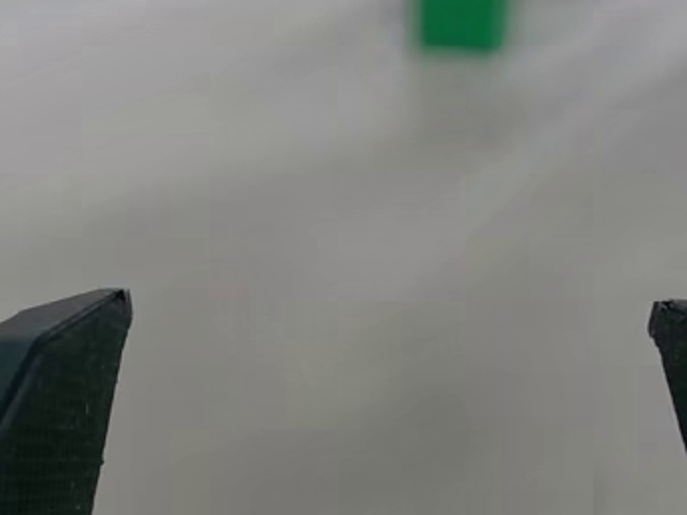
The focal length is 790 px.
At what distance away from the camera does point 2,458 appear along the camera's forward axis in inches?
2.53

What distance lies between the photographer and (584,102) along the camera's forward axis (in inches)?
10.56

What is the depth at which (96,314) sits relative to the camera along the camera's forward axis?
0.09 meters

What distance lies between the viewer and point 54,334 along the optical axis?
0.257ft

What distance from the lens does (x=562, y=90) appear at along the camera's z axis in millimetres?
275

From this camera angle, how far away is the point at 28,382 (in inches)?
2.77
